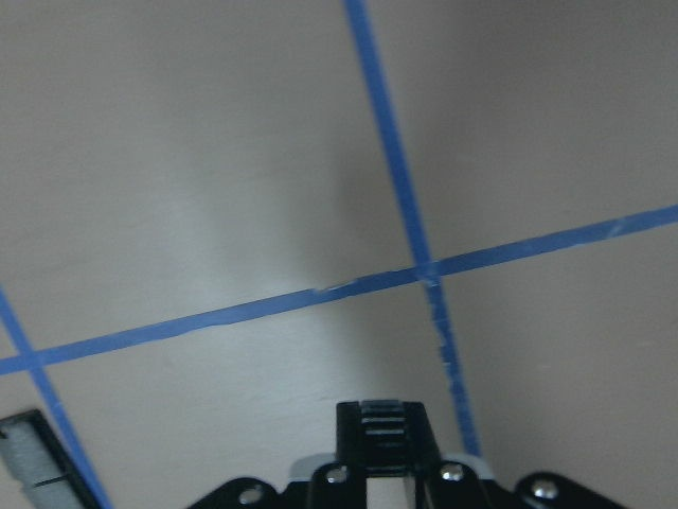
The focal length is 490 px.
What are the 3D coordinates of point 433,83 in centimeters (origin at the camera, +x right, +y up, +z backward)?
(4.6, 8.6, -24.4)

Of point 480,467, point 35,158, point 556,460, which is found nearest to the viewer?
point 480,467

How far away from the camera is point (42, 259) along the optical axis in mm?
273

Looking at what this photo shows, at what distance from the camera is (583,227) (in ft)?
0.864

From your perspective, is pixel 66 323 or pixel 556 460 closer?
pixel 66 323

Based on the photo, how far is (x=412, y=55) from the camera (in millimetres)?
240

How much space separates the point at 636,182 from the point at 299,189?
0.578 feet

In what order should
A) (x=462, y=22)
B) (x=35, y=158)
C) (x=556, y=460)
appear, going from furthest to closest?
(x=556, y=460) > (x=35, y=158) > (x=462, y=22)

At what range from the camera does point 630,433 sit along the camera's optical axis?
29.9cm

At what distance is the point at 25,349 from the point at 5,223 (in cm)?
7.6

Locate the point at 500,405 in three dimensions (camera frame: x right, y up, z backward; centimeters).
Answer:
(9.5, -9.0, -29.5)

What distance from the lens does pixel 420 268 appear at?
27.2cm

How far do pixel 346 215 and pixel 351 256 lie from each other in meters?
0.023

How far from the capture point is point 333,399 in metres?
0.296

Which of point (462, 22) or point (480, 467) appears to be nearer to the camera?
point (480, 467)

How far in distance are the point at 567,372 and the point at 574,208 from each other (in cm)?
9.8

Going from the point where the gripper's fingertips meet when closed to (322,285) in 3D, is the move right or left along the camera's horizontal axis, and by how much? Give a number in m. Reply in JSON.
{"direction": "left", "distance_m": 0.023}

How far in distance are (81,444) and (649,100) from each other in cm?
37.8

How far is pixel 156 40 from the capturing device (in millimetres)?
240

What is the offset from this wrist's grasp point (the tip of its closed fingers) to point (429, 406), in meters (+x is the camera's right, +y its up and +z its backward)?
(0.040, -0.033, -0.136)

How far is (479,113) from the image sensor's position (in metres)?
0.248

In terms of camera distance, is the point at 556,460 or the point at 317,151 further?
the point at 556,460

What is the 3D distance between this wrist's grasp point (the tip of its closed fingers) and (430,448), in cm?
3.5

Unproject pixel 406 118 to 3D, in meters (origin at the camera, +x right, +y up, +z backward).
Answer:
(0.033, 0.070, -0.249)

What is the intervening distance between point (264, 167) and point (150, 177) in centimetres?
6.0

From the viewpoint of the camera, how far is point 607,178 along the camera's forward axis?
25.6cm

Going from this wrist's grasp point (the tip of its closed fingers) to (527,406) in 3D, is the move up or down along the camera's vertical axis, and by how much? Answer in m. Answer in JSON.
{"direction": "down", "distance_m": 0.033}
